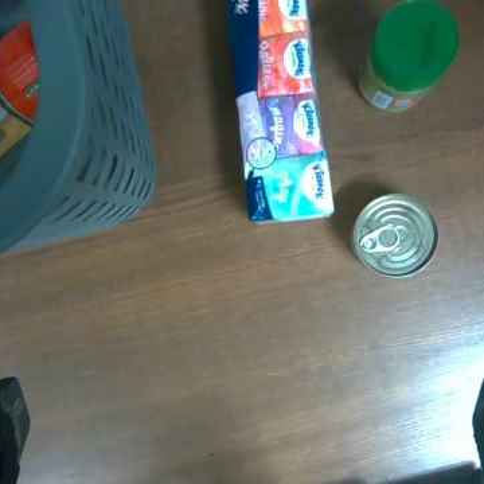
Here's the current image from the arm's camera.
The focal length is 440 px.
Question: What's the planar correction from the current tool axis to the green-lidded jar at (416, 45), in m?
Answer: 0.128 m right, then 0.070 m up

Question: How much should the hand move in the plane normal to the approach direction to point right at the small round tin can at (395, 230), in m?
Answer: 0.127 m right, then 0.084 m down

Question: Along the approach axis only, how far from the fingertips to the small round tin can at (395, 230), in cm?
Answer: 29.2 cm

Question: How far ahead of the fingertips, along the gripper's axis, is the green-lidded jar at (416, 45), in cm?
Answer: 30.9 cm

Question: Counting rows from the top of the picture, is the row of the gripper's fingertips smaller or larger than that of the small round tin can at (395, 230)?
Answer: larger

